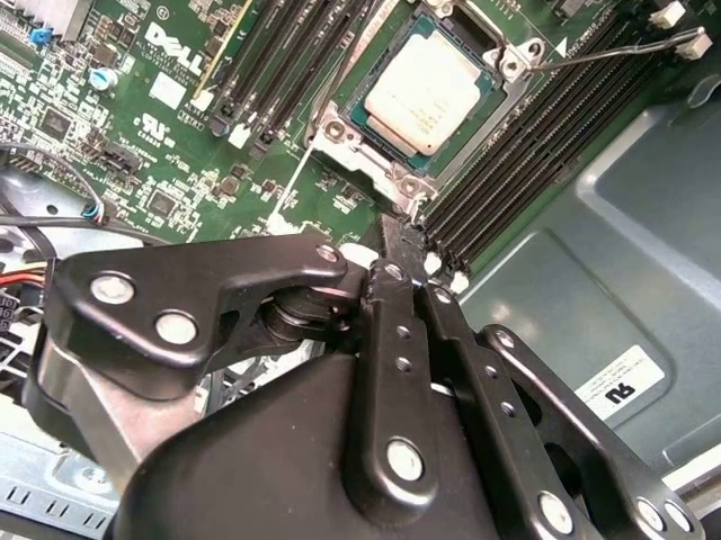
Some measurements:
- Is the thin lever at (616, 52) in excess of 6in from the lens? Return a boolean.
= true
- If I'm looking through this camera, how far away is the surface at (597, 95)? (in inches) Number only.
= 8.3
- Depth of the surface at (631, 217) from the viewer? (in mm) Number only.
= 193
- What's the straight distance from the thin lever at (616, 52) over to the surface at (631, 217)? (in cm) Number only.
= 7.4
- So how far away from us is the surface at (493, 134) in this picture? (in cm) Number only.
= 21.8
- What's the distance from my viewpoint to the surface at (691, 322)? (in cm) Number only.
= 14.4
